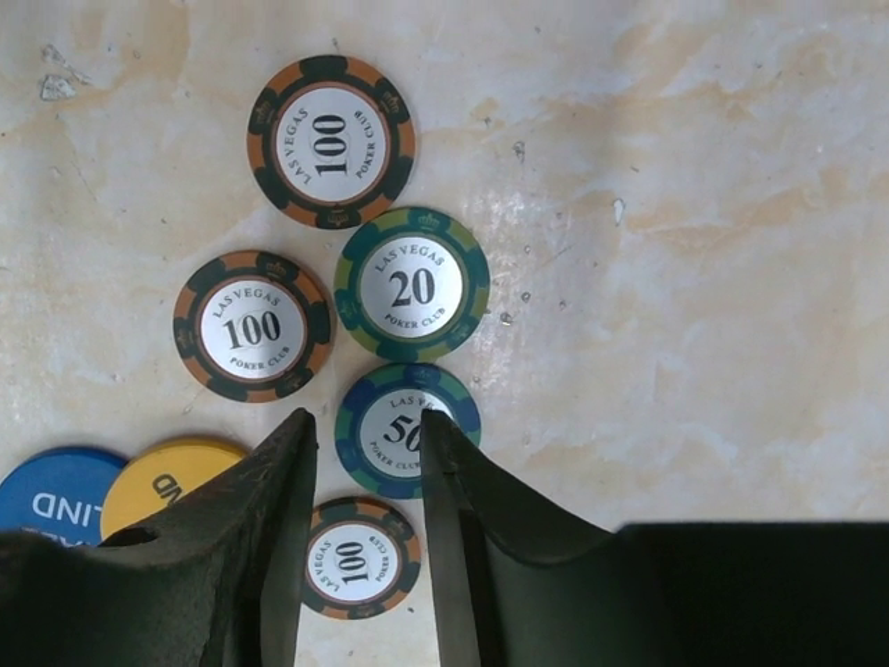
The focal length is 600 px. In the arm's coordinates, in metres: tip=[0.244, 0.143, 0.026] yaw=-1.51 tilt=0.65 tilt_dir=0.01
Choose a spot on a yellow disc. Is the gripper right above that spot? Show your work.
Yellow disc: pixel (184, 462)
Where the gripper would land: (369, 403)
Offset right in the image ~ -0.049 m
Offset up in the image ~ -0.014 m
Image right, in the arm's axes = (cos(yaw), sin(yaw)) = (cos(-1.51), sin(-1.51)) = (0.061, -0.998)
Image up, in the arm's axes = (-sin(yaw), cos(yaw)) = (0.998, 0.061)
Move = offset right * image right + offset up * image up = -0.049 * (0.061, -0.998) + (-0.014) * (0.998, 0.061) = (-0.017, 0.048) m
New position = tip + move = (0.244, 0.143) + (-0.017, 0.048) = (0.227, 0.191) m
Distance to move = sqrt((-0.017)**2 + 0.048**2) = 0.051 m
Lined up (within 0.02 m)? 0.051 >= 0.02, so no
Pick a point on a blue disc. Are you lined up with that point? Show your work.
Blue disc: pixel (49, 496)
Where the gripper would land: (369, 403)
Offset right in the image ~ -0.087 m
Offset up in the image ~ -0.026 m
Image right, in the arm's axes = (cos(yaw), sin(yaw)) = (cos(-1.51), sin(-1.51)) = (0.061, -0.998)
Image up, in the arm's axes = (-sin(yaw), cos(yaw)) = (0.998, 0.061)
Move = offset right * image right + offset up * image up = -0.087 * (0.061, -0.998) + (-0.026) * (0.998, 0.061) = (-0.031, 0.085) m
New position = tip + move = (0.244, 0.143) + (-0.031, 0.085) = (0.213, 0.228) m
Distance to move = sqrt((-0.031)**2 + 0.085**2) = 0.090 m
Lined up (within 0.02 m)? 0.090 >= 0.02, so no
